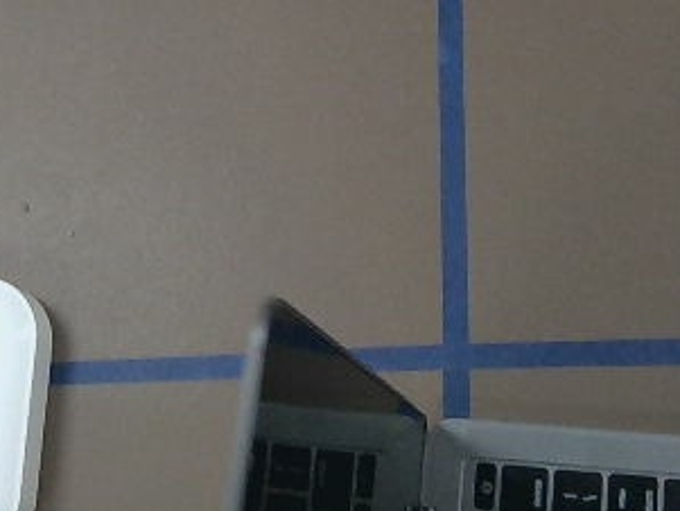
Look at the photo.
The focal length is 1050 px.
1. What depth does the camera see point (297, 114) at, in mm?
446 millimetres.
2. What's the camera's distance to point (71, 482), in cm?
42.3 centimetres.
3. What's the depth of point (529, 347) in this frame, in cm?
40.0 centimetres.
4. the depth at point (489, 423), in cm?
38.9 centimetres.
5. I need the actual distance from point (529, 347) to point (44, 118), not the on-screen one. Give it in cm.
23.7 centimetres.
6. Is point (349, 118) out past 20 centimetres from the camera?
Yes.
